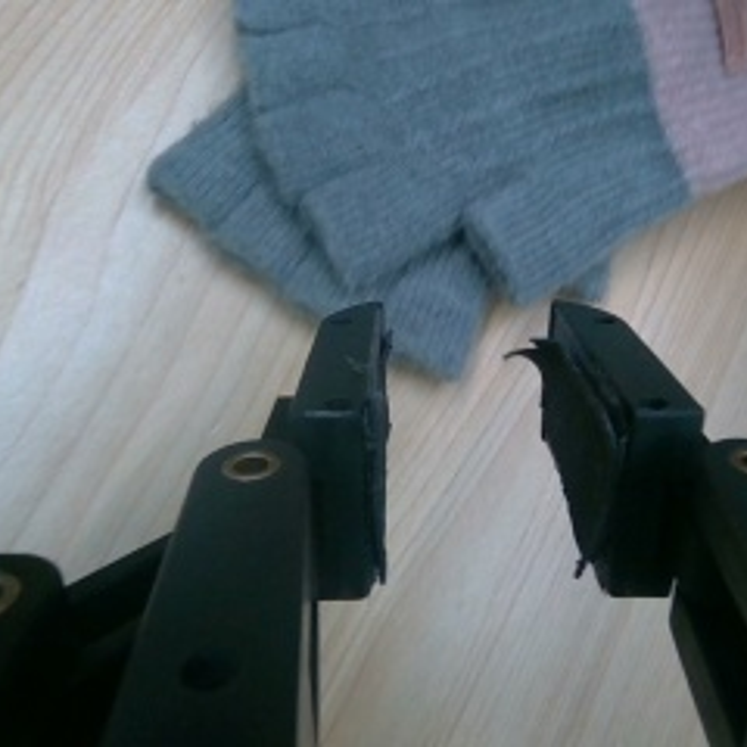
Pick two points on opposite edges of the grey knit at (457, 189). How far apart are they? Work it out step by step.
Actual size ≈ 15.6 cm
Edges: (154, 189), (720, 189)
Apparent size = 720 - 154 = 566 px
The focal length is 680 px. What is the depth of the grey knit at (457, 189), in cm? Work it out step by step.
Distance from the camera = focal length × actual size / apparent size = 680 × 15.6 / 566 = 18.7 cm
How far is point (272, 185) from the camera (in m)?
0.173
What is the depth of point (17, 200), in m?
0.165
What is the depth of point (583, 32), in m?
0.186
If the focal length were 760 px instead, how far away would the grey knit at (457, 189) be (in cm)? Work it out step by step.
Distance from the camera = focal length × actual size / apparent size = 760 × 15.6 / 566 = 20.9 cm
